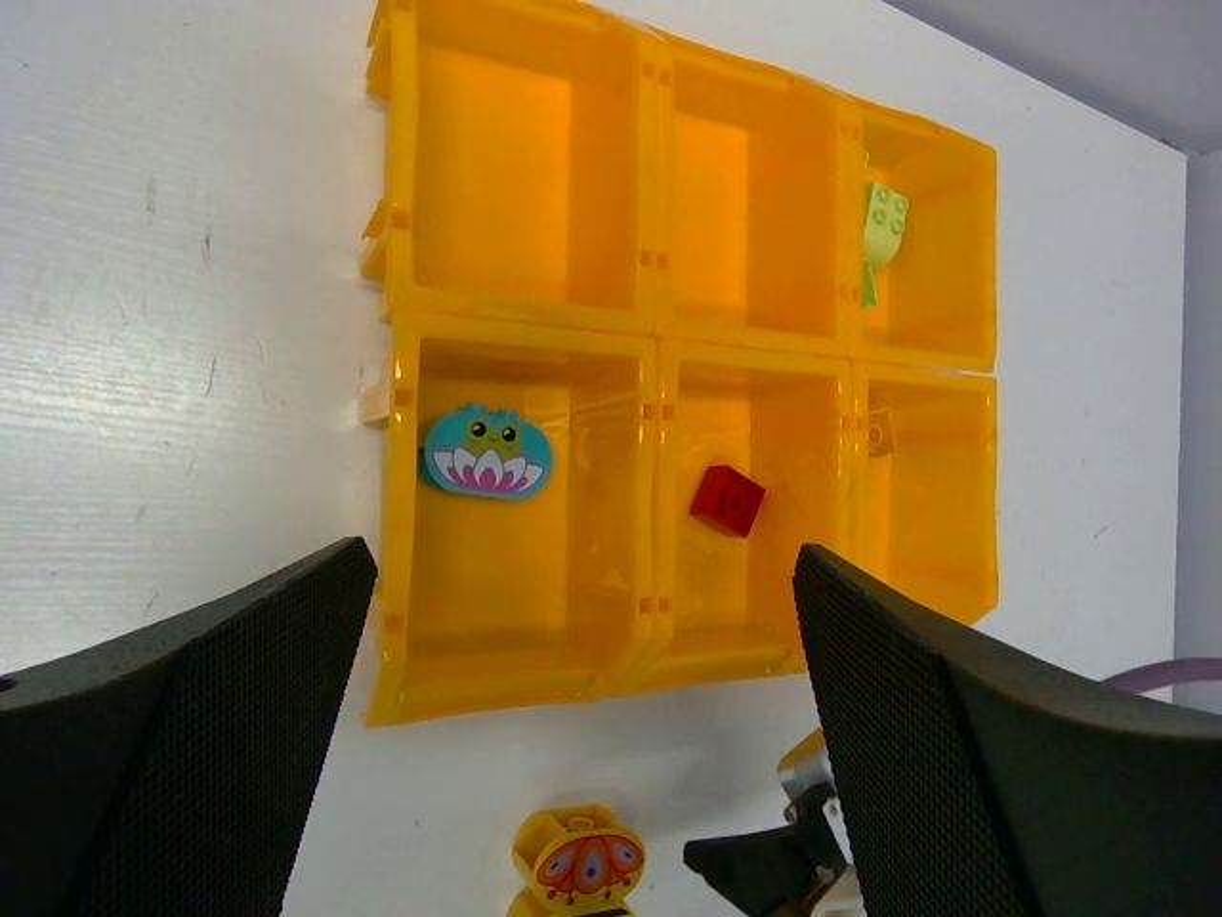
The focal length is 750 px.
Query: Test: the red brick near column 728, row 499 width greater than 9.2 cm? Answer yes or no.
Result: no
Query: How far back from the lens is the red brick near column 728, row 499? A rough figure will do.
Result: About 17 in from the camera.
